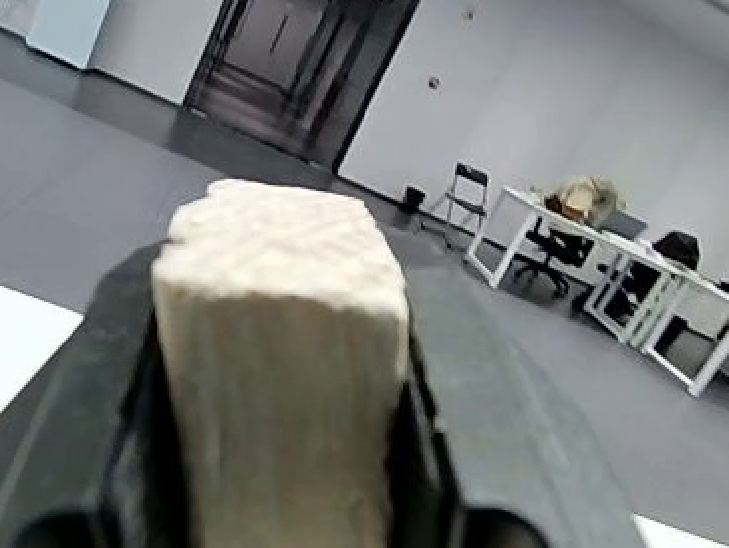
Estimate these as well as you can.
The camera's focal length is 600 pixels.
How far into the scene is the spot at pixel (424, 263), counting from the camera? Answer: 3.1 inches
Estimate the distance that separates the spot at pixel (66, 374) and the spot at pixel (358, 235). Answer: 1.4 inches
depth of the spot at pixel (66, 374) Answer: 2.3 inches
